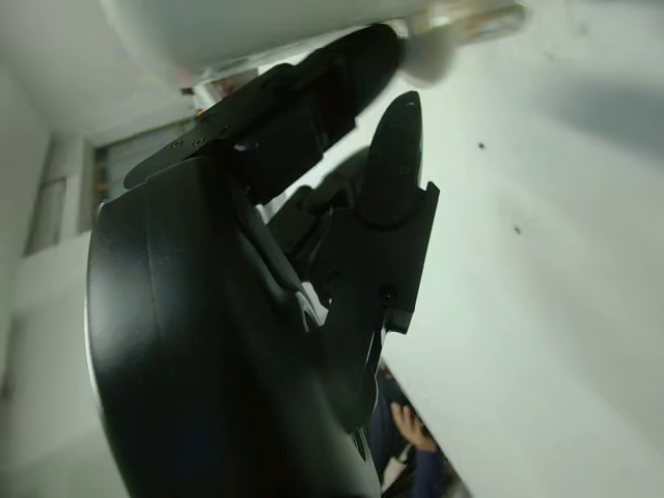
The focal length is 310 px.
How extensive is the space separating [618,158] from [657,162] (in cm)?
1.2

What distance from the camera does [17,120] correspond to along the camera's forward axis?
2.83 meters

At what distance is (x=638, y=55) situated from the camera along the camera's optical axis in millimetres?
95

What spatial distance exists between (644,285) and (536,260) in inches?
1.83

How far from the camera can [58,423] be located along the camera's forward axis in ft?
5.94

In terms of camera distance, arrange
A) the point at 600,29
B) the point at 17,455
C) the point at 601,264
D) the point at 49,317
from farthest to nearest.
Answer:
1. the point at 49,317
2. the point at 17,455
3. the point at 601,264
4. the point at 600,29

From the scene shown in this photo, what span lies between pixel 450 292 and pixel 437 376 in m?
0.17

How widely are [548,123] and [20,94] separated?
436.5cm

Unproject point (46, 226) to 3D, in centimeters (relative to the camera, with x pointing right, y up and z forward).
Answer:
(-248.9, 12.1, 273.7)

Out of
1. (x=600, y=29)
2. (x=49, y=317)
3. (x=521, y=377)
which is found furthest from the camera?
(x=49, y=317)

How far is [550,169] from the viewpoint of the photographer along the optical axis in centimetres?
13.9

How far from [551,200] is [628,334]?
74 millimetres

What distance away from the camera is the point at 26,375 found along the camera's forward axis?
2.02 metres

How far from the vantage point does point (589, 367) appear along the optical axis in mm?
173

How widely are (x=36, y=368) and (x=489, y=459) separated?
2785mm

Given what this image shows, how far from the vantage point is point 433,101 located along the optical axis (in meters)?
0.18

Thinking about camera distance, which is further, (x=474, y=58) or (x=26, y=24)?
(x=26, y=24)

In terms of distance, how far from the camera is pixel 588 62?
0.11 metres

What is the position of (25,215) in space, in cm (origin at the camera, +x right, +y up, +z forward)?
(-269.1, 22.4, 273.6)

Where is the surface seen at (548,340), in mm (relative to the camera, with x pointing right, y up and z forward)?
(139, -62, 190)

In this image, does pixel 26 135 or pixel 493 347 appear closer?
pixel 493 347

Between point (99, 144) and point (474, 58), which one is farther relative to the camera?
point (99, 144)

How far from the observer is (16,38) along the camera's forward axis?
2564 millimetres
